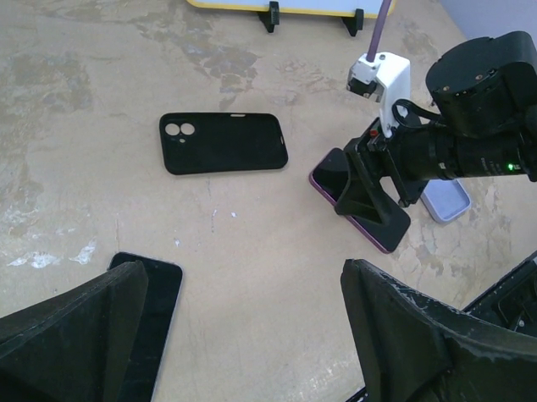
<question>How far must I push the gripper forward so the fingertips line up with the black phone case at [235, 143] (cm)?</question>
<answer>27.3 centimeters</answer>
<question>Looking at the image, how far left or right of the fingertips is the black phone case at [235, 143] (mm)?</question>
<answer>Left by 27 millimeters</answer>
